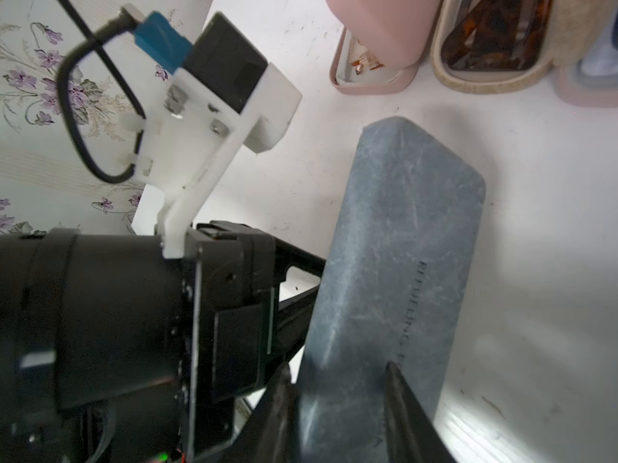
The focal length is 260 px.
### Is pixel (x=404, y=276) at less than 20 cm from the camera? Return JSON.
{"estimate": true}

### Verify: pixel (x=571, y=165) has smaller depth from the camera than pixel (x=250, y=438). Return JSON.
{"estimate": false}

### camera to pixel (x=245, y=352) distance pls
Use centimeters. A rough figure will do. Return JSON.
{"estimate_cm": 9}

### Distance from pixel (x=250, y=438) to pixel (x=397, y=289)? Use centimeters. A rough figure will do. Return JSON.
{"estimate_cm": 6}

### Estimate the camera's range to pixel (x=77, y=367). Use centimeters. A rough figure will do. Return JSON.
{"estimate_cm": 8}

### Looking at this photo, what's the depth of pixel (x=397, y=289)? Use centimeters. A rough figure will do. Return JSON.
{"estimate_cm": 10}

